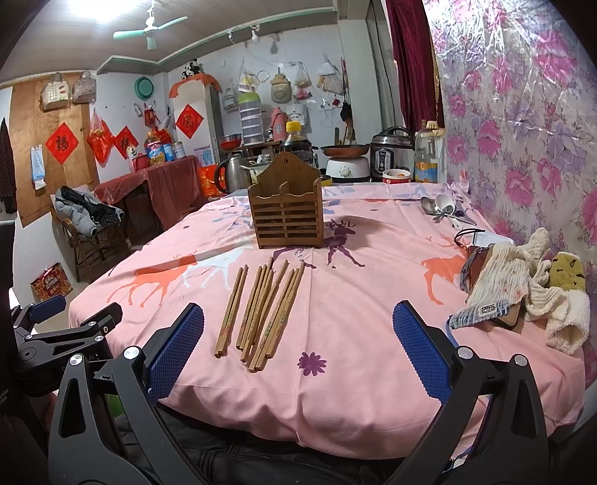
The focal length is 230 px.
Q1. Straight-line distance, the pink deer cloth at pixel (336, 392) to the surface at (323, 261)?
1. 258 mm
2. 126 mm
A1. 1.

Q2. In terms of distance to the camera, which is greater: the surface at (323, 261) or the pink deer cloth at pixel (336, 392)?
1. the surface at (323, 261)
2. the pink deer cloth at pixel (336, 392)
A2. 1.

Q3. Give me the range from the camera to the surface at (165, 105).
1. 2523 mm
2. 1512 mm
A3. 1.

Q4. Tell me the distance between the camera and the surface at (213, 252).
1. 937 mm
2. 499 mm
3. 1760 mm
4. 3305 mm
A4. 2.

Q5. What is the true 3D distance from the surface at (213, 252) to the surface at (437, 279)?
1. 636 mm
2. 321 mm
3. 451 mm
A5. 3.

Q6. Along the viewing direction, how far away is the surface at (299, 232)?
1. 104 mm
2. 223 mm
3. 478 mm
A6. 3.

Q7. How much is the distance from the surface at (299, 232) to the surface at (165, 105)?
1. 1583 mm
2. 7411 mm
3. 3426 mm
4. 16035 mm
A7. 3.

